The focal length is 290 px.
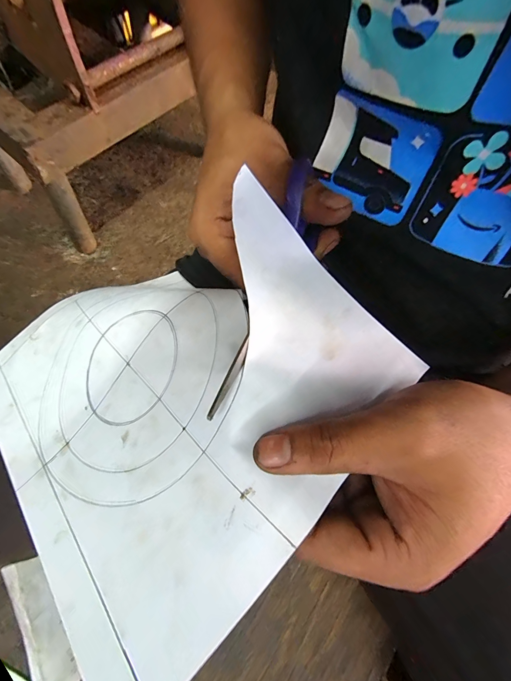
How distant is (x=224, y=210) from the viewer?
0.626 feet

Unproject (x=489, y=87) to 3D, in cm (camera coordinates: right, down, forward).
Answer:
(10.4, -11.1, 15.9)

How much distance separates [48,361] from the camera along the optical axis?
217 millimetres

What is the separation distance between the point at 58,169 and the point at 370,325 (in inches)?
30.57

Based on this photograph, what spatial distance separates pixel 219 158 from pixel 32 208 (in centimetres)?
103.1

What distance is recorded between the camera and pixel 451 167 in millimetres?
188

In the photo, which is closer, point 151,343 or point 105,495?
point 105,495

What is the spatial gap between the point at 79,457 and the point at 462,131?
0.900ft

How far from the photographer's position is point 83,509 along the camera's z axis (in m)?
0.145

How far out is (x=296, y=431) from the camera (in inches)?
4.87

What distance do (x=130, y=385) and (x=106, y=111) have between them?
75.2 centimetres

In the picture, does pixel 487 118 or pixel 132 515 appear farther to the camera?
pixel 487 118

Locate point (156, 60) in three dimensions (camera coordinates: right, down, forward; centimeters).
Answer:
(-22.5, -60.6, 71.7)

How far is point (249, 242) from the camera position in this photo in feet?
0.508

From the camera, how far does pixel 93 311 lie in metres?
0.225

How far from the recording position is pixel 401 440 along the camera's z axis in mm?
109

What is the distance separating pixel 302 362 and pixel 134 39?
1.326 metres

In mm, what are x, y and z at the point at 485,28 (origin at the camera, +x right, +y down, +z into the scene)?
(91, -123, 145)

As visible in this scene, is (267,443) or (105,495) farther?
(105,495)

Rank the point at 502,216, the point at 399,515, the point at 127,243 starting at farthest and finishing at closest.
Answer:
1. the point at 127,243
2. the point at 502,216
3. the point at 399,515

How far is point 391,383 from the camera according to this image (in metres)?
0.152

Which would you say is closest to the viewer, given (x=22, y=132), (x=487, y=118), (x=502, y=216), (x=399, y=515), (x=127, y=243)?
(x=399, y=515)

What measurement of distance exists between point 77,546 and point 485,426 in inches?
7.64
